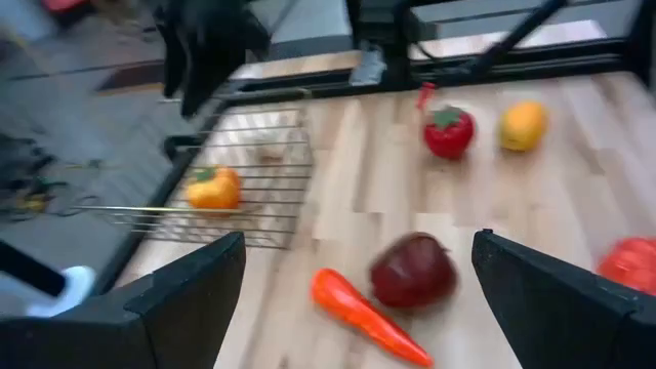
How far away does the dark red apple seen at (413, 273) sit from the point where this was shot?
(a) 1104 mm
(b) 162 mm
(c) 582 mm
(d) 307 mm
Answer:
d
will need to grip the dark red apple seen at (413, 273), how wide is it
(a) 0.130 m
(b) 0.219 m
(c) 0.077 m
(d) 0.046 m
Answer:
c
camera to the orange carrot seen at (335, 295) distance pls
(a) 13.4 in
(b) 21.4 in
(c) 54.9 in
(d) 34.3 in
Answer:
a
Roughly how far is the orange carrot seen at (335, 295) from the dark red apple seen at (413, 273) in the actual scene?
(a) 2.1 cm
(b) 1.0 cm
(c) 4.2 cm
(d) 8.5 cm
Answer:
d
